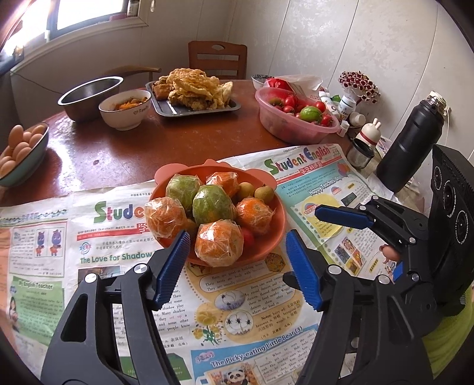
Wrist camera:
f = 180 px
Query: Claim one says the plastic-wrapped orange seen at column 254, row 214 is the smaller object; claim two says the white bowl seen at column 126, row 119 is the smaller object. Which is wrong, claim one or claim two?
Result: claim two
Query: If a sorter got both items wrong, which would it have put in the 'small' bin: the white bowl seen at column 126, row 119 or the plastic-wrapped orange seen at column 254, row 214?
Result: the white bowl
Query: Placing a thin print of this photo face down on a lightbox and looking down through the paper, which side would the white bowl seen at column 126, row 119 appear on: right or left?
Result: right
